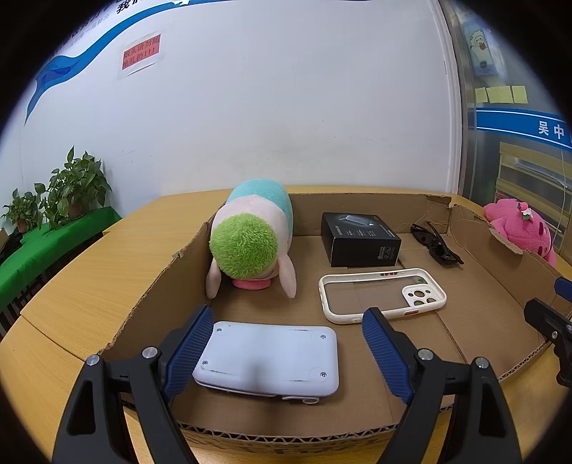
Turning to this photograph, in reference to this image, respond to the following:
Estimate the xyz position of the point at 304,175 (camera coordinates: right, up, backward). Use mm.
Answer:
(68, 278, -814)

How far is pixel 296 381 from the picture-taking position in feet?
0.422

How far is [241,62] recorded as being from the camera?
60.6 cm

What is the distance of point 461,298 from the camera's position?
214 millimetres

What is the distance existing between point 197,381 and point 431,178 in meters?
1.045

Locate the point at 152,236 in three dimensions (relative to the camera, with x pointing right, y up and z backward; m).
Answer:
(-0.308, 0.024, -0.435)

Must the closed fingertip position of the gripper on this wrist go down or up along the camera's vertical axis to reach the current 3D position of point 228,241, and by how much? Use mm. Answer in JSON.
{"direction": "up", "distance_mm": 39}

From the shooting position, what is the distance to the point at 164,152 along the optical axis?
772 mm

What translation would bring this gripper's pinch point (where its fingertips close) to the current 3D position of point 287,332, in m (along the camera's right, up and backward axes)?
(0.001, -0.034, -0.039)

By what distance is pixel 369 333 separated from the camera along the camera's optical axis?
10.0cm

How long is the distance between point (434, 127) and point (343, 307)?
93.2 cm

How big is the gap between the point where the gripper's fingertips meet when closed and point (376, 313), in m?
0.054

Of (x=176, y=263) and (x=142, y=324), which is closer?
(x=142, y=324)

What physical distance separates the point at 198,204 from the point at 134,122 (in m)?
0.597

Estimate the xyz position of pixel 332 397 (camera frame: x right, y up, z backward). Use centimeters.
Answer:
(3.5, -11.5, -13.7)

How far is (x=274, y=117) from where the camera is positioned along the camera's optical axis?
0.714 meters

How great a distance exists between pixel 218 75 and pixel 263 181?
27.58 inches

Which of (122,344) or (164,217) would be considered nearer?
(122,344)

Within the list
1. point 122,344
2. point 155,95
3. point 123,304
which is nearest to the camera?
point 122,344

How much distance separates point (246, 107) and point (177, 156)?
349mm

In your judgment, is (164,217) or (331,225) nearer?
(331,225)

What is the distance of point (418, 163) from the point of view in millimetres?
763

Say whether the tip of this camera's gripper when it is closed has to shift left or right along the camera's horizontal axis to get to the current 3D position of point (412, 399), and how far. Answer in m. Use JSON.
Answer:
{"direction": "right", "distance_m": 0.040}

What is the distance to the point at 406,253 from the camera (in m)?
0.320

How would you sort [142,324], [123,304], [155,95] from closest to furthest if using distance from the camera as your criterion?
[142,324] → [123,304] → [155,95]

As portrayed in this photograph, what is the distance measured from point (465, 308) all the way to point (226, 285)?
30.5 centimetres

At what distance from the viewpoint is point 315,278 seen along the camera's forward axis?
27.8 centimetres
